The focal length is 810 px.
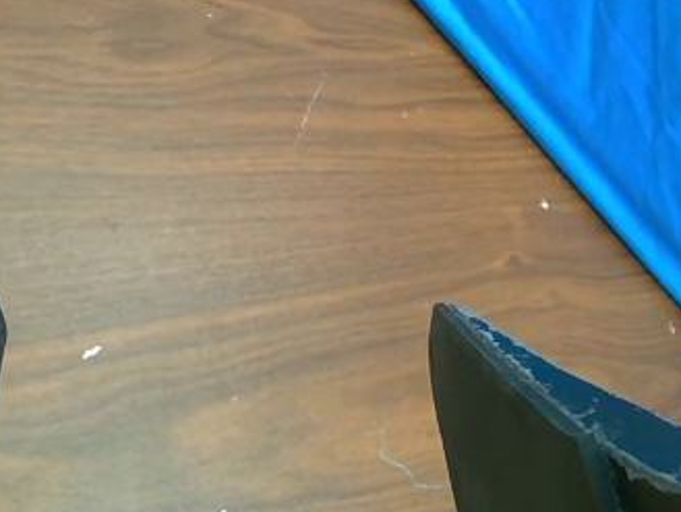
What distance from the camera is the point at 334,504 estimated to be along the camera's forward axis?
14.76 inches

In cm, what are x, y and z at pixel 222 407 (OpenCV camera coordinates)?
(-5.2, 6.5, 35.2)

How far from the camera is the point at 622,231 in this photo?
506 mm

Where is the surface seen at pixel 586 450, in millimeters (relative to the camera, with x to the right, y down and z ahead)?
(26, 20, 90)

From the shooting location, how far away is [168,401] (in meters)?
0.339

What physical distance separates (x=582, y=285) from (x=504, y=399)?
388mm

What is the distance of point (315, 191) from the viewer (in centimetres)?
39.4

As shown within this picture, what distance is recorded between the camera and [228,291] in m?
0.362

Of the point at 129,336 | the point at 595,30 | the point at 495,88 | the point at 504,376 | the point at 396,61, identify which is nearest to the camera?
the point at 504,376

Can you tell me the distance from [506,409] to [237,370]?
0.256 meters

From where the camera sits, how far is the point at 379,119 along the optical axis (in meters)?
0.422

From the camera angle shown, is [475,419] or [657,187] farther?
[657,187]

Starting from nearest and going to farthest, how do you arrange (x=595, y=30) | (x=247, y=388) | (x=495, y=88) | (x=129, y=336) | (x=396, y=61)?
(x=129, y=336), (x=247, y=388), (x=396, y=61), (x=495, y=88), (x=595, y=30)

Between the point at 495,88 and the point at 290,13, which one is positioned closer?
the point at 290,13

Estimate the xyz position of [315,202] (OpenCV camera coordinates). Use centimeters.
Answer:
(-1.3, -2.6, 39.3)

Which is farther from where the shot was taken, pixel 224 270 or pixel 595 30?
pixel 595 30

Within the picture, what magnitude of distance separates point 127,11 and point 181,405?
17.7 cm

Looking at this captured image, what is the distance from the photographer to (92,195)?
0.333 m

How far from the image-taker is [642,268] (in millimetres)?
515

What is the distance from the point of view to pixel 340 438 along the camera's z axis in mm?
381

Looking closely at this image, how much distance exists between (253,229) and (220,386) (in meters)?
0.073

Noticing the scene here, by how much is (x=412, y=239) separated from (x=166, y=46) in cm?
15.8

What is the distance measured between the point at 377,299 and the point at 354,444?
0.070 metres
